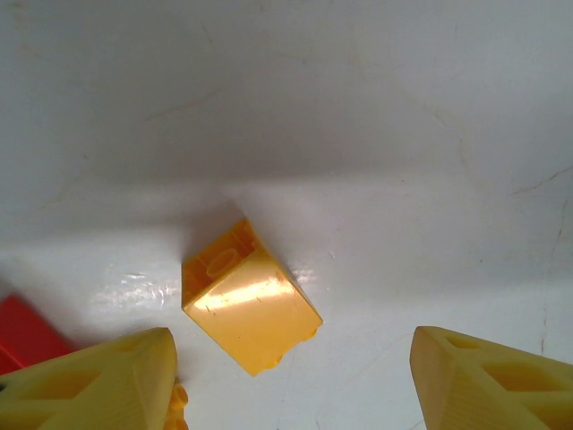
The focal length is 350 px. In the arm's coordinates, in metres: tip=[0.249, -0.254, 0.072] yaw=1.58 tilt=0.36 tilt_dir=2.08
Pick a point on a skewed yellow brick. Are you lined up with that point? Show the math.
Skewed yellow brick: pixel (251, 305)
Going straight down, the gripper lands at: (270, 303)
Gap right in the image ≈ -0.006 m
Gap up in the image ≈ 0.000 m
Image right, in the arm's axes = (cos(yaw), sin(yaw)) = (cos(1.58), sin(1.58)) = (-0.009, 1.000)
Image up, in the arm's axes = (-sin(yaw), cos(yaw)) = (-1.000, -0.009)
Move = gap right × image right + gap up × image up = -0.006 × (-0.009, 1.000) + 0.000 × (-1.000, -0.009) = (0.000, -0.006) m
Target = tip + move = (0.249, -0.254) + (0.000, -0.006) = (0.249, -0.260) m
Distance to move = √(0.000² + (-0.006)²) = 0.006 m
Lined up (within 0.02 m)? 0.006 < 0.02, so yes
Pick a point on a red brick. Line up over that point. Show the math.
Red brick: pixel (27, 333)
Going straight down, the gripper lands at: (270, 303)
Gap right in the image ≈ -0.078 m
Gap up in the image ≈ -0.008 m
Image right, in the arm's axes = (cos(yaw), sin(yaw)) = (cos(1.58), sin(1.58)) = (-0.009, 1.000)
Image up, in the arm's axes = (-sin(yaw), cos(yaw)) = (-1.000, -0.009)
Move = gap right × image right + gap up × image up = -0.078 × (-0.009, 1.000) + (-0.008) × (-1.000, -0.009) = (0.009, -0.078) m
Target = tip + move = (0.249, -0.254) + (0.009, -0.078) = (0.258, -0.332) m
Distance to move = √(0.009² + (-0.078)²) = 0.079 m
Lined up to begin with (within 0.02 m)? 0.079 ≥ 0.02, so no
